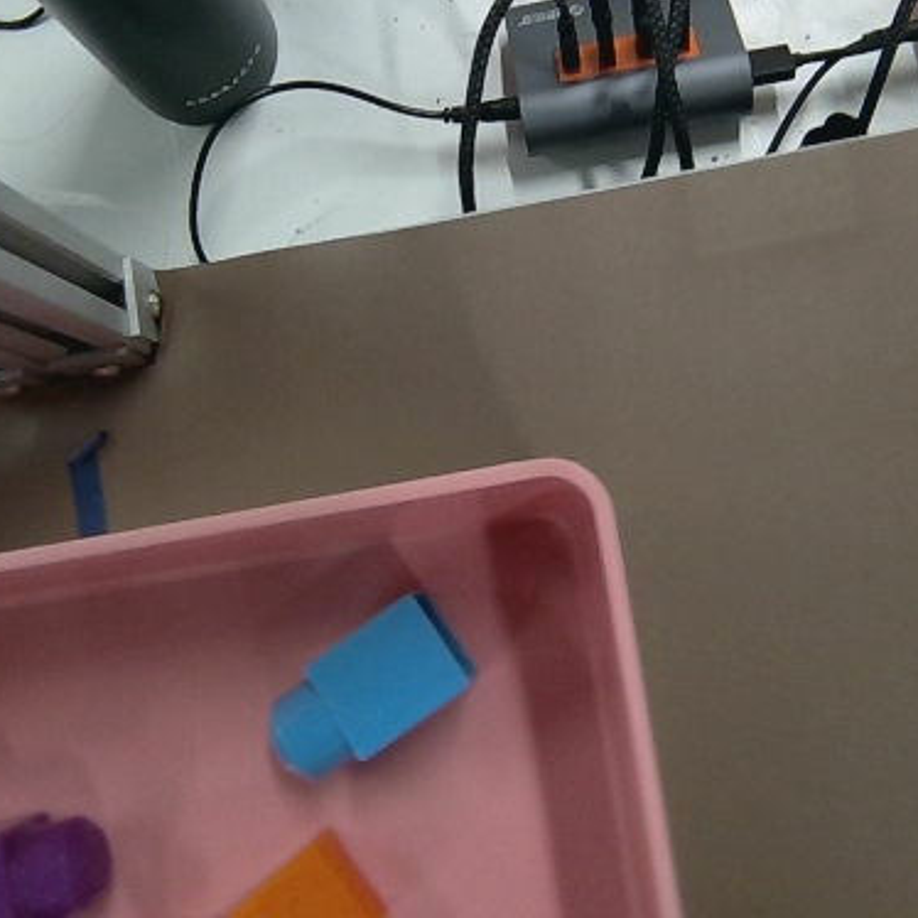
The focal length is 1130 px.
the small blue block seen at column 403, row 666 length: 5.9 centimetres
